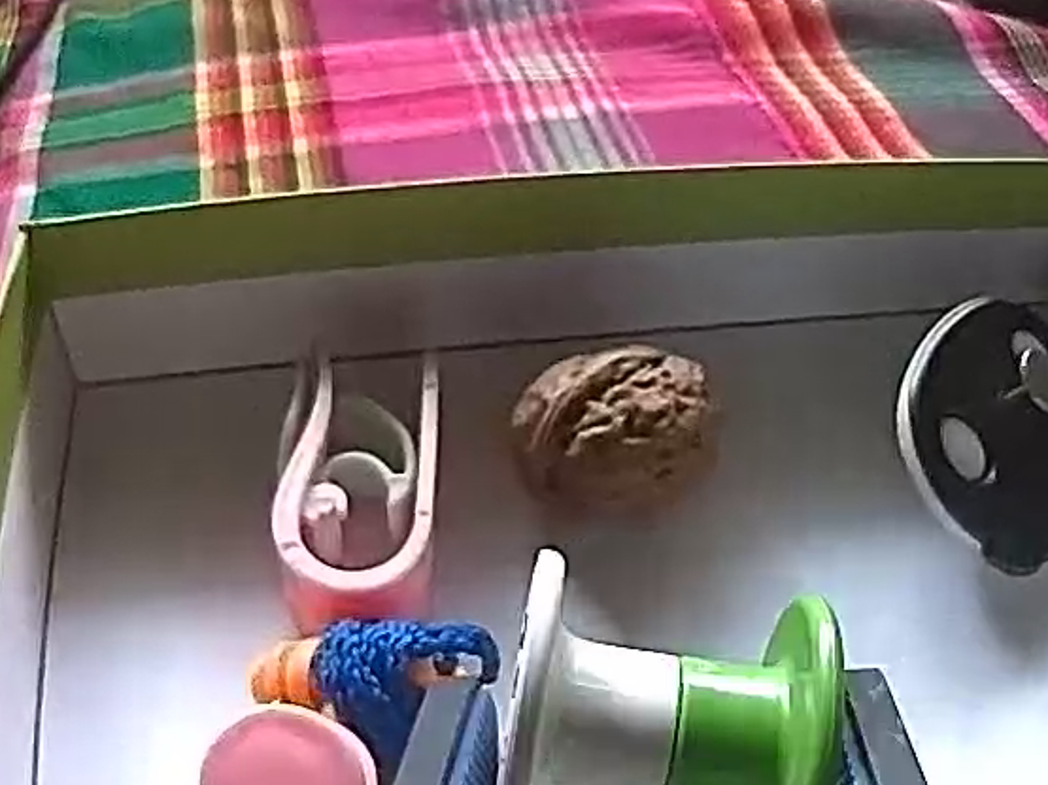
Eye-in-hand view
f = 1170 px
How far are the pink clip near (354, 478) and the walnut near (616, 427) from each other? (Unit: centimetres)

Best guess: 3.7cm.

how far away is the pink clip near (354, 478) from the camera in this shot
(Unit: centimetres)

15.8cm from the camera.

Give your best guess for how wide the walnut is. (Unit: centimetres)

My estimate is 2.9cm.

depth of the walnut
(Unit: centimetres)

15.7cm or so.

